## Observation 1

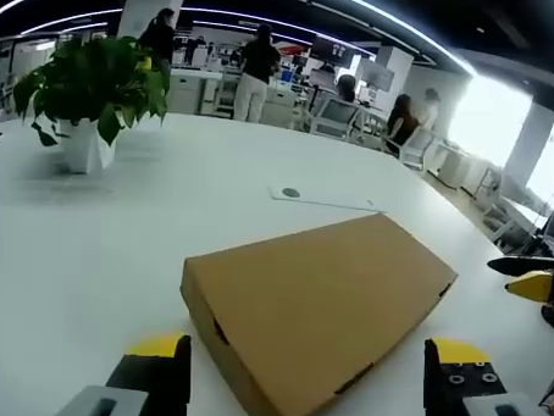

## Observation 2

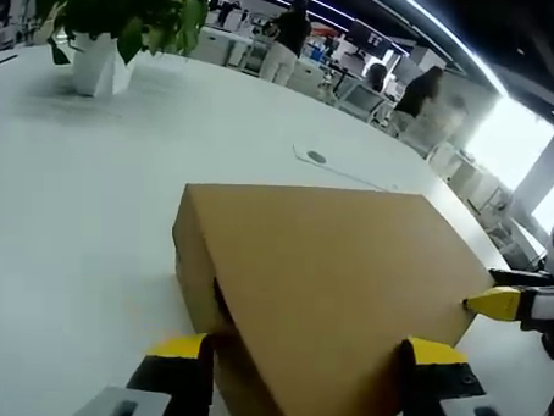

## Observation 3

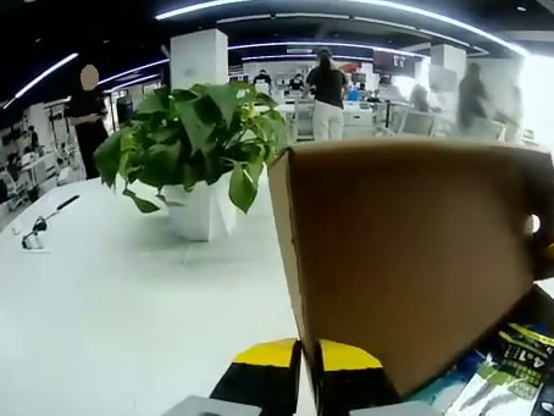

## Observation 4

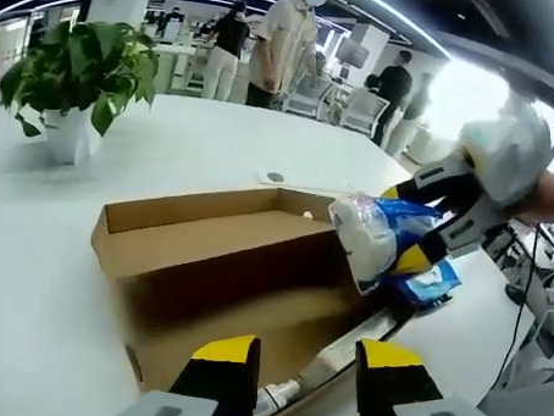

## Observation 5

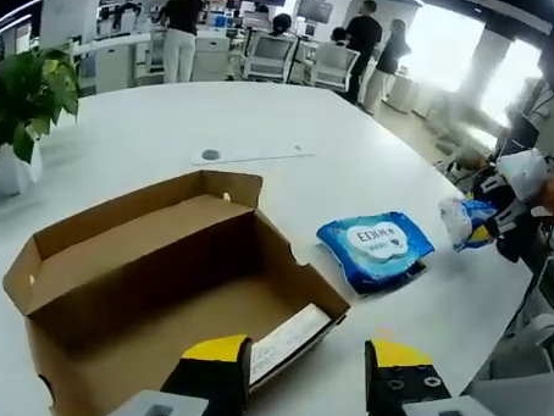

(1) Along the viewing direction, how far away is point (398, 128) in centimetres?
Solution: roughly 297.1 cm
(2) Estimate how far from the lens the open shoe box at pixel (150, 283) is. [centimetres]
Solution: roughly 24.8 cm
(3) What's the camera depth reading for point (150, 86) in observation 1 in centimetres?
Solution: roughly 41.3 cm
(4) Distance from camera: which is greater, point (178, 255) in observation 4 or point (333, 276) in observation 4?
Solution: point (333, 276) in observation 4
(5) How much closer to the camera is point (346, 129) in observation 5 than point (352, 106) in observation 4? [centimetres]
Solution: 184.8 cm
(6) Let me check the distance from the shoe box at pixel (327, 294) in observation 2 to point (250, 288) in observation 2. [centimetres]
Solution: roughly 3.7 cm
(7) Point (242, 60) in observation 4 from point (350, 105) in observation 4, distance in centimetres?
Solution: roughly 133.5 cm
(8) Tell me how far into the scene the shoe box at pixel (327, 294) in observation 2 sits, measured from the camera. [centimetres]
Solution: roughly 11.4 cm
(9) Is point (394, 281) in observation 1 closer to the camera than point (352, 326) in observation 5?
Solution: yes
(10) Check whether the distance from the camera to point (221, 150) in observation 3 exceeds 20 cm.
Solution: yes
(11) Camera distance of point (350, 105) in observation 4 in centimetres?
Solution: roughly 262.0 cm
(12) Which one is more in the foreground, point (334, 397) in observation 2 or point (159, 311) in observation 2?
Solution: point (334, 397) in observation 2
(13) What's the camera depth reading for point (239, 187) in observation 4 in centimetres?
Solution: roughly 51.4 cm
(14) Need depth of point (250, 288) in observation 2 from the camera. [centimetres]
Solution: roughly 10.4 cm
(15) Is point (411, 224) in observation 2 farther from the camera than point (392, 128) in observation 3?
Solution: no
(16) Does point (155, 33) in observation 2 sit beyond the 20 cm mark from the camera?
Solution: yes
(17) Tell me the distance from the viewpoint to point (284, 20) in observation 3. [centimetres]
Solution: roughly 382.2 cm
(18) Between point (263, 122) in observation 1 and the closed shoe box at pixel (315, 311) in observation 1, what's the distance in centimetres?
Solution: roughly 286.9 cm
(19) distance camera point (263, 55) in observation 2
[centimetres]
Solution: roughly 239.7 cm
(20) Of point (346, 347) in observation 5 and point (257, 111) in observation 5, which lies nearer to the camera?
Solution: point (346, 347) in observation 5
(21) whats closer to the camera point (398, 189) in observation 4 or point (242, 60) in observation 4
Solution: point (398, 189) in observation 4
